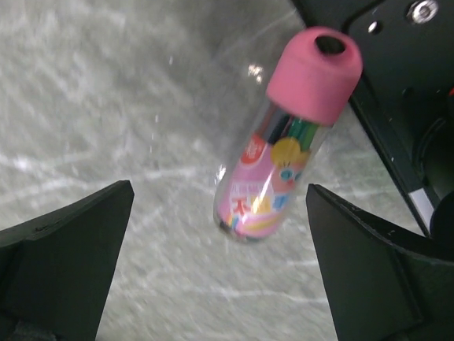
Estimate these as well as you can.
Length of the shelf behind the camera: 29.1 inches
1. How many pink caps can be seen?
Just one
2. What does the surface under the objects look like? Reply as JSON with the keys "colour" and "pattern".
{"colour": "grey", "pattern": "marbled, with pale streaks"}
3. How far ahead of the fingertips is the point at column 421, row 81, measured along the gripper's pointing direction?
57 mm.
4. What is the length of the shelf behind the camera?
29.1 inches
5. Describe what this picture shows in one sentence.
A clear tube with a pink cap and a colourful cartoon label lies on a grey marbled surface between two dark gripper fingers, with part of a black object at the upper right.
